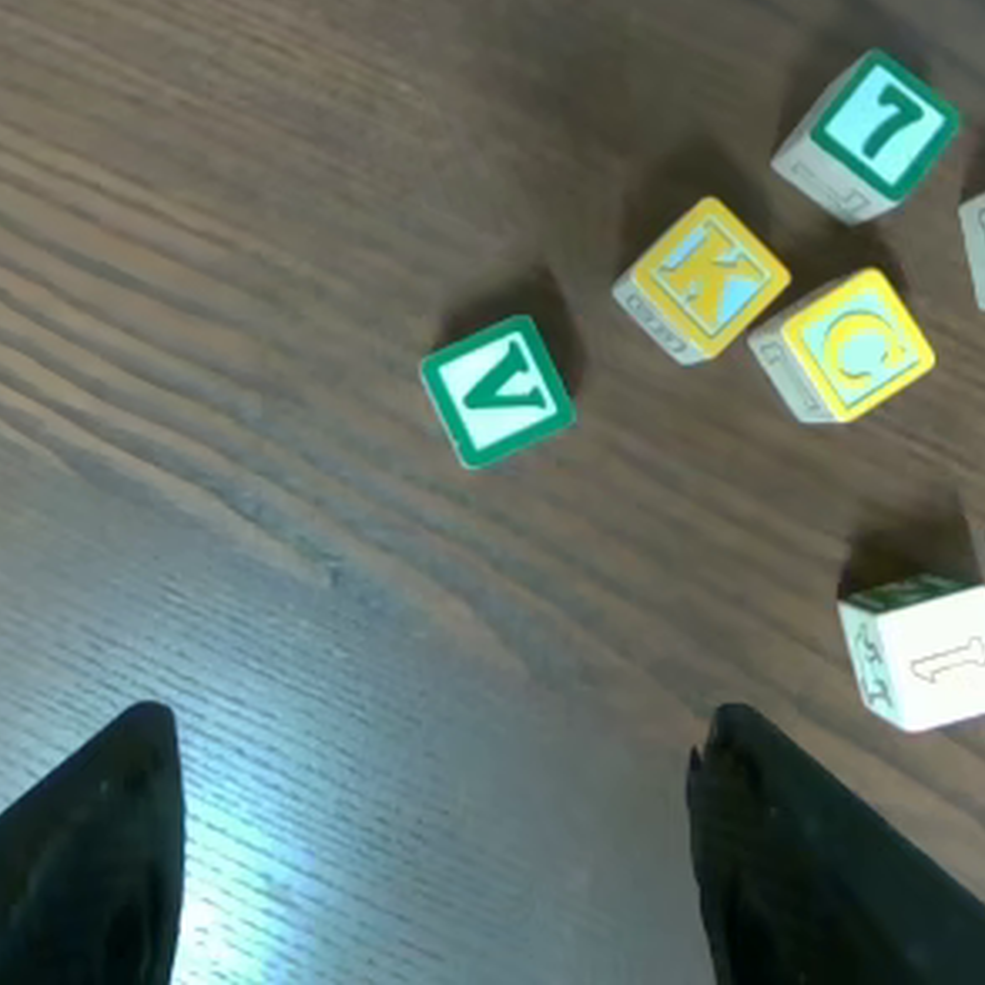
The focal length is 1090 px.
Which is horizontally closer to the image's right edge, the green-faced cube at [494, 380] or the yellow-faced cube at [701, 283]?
the yellow-faced cube
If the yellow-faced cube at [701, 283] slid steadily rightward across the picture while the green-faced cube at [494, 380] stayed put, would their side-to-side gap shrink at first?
no
